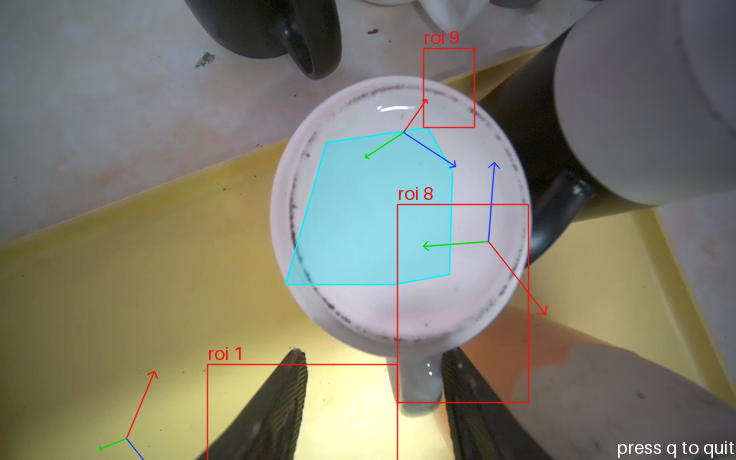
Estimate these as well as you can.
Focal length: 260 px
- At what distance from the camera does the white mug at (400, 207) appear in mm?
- 75 millimeters
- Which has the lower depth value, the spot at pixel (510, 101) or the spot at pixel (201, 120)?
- the spot at pixel (510, 101)
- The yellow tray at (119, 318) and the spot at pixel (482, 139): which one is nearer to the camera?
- the spot at pixel (482, 139)
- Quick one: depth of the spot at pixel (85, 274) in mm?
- 135 millimeters
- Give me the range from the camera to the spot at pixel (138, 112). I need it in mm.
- 147 millimeters
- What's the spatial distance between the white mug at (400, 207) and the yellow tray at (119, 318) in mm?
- 163 millimeters
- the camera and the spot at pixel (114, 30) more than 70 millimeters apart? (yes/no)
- yes
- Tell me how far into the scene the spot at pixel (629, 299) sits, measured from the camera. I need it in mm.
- 165 millimeters
